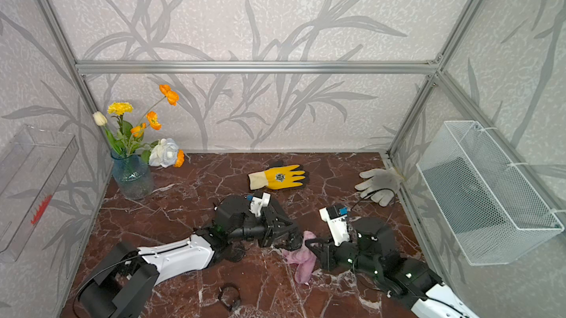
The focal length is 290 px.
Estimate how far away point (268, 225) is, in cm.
69.9
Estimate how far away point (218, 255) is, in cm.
65.6
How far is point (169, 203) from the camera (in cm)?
107.0
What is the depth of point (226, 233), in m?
0.665
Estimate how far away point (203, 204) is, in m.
1.069
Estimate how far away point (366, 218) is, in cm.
60.3
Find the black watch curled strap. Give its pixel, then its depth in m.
(229, 293), 0.863 m
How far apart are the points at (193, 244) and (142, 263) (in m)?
0.133
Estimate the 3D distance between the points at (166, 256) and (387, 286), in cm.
40.8
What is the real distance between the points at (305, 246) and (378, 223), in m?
0.225
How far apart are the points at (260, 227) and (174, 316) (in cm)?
37.2
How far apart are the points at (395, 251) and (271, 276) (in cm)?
41.7
